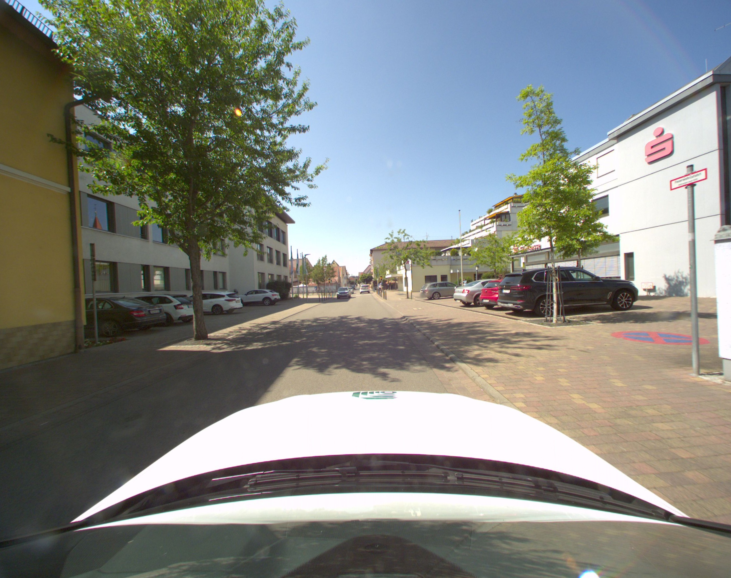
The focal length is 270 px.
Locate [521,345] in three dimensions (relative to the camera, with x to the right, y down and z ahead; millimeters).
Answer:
(3223, 1217, 5846)

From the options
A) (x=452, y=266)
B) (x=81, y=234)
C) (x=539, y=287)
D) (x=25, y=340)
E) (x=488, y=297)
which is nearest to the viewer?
(x=25, y=340)

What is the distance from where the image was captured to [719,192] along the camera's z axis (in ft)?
38.2

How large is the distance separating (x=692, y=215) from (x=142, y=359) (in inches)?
844

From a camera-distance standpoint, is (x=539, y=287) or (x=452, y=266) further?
(x=452, y=266)

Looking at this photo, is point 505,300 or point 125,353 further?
point 505,300

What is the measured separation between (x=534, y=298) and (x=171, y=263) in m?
22.5

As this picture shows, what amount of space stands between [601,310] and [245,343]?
12308mm

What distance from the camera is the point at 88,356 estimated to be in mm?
6477

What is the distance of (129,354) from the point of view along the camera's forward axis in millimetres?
6636

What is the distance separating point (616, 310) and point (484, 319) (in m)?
4.69

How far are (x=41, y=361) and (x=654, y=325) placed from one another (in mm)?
14630

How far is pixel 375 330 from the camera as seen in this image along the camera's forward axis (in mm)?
8913

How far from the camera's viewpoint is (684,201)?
504 inches

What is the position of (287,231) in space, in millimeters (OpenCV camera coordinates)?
(-12827, -8543, 42360)

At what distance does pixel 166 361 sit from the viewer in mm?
6030

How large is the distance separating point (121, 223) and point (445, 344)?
62.3ft

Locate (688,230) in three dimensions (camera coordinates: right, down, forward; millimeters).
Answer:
(14740, -2603, 12676)

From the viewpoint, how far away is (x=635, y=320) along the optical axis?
795cm

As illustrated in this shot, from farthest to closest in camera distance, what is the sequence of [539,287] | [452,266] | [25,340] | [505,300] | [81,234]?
[452,266] → [505,300] → [539,287] → [81,234] → [25,340]

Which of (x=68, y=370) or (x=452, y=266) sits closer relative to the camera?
(x=68, y=370)

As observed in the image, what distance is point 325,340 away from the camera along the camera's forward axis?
24.5 ft

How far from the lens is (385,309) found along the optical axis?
15960 mm
